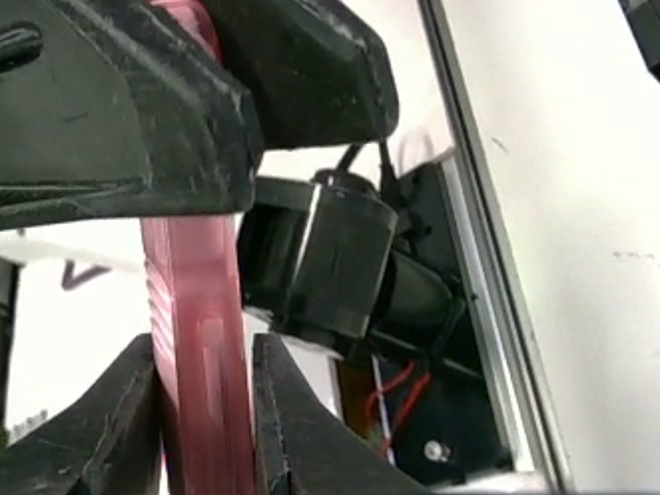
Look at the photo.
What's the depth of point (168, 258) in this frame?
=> 4.8 inches.
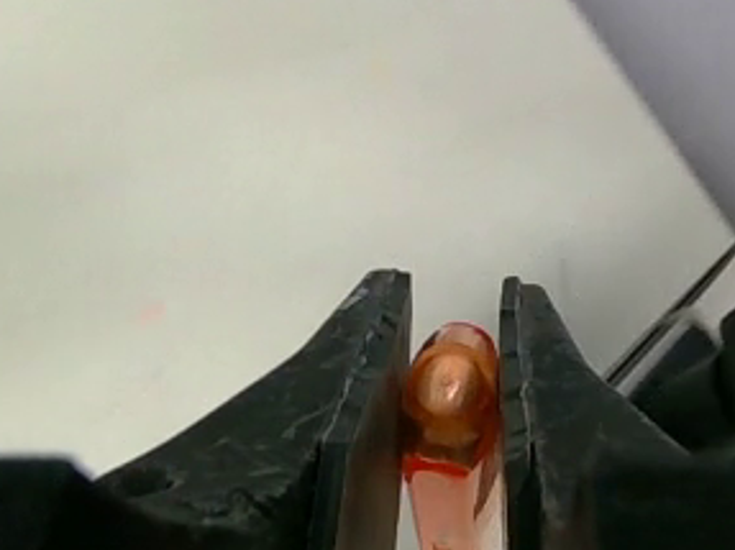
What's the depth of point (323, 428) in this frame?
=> 3.5 inches.
